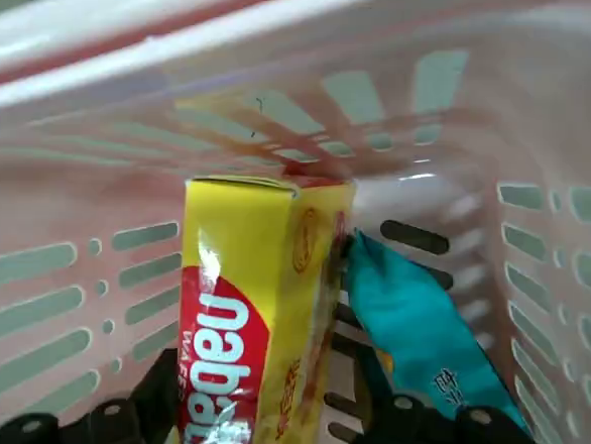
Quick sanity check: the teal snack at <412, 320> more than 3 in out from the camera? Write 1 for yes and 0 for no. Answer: 1
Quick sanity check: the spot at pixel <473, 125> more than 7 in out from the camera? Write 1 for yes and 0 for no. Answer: 0
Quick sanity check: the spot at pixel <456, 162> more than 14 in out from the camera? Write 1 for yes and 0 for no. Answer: 0
